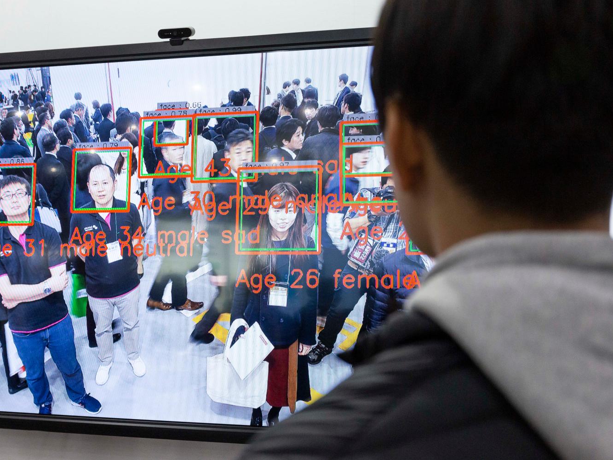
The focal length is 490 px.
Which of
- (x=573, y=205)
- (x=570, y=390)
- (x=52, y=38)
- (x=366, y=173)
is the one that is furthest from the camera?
(x=52, y=38)

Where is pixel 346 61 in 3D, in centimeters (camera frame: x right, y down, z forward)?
(12, -49, 144)

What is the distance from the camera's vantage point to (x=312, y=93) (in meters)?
1.45

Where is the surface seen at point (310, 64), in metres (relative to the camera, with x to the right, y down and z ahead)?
(0.01, -0.49, 1.45)

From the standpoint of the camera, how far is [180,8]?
5.52 feet

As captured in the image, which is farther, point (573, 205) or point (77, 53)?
point (77, 53)

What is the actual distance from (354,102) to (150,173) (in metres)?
0.65

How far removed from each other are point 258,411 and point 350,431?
114 centimetres

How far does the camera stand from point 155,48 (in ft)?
4.99

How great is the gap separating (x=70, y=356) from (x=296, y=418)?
4.52ft

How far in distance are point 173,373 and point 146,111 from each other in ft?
2.64

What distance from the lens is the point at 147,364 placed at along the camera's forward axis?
147 centimetres

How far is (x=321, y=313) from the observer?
4.61ft

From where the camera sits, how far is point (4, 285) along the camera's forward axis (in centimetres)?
156

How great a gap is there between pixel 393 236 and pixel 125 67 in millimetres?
991

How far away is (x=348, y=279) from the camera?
4.60 ft

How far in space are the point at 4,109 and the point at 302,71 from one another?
1006 millimetres

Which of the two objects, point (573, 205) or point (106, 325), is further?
point (106, 325)

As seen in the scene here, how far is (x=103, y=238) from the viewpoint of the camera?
5.00 ft

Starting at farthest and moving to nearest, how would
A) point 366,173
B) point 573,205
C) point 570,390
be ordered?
1. point 366,173
2. point 573,205
3. point 570,390

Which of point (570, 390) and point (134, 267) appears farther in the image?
point (134, 267)

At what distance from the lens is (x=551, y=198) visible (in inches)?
14.8

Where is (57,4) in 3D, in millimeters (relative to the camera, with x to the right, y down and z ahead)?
(-902, -816, 1760)
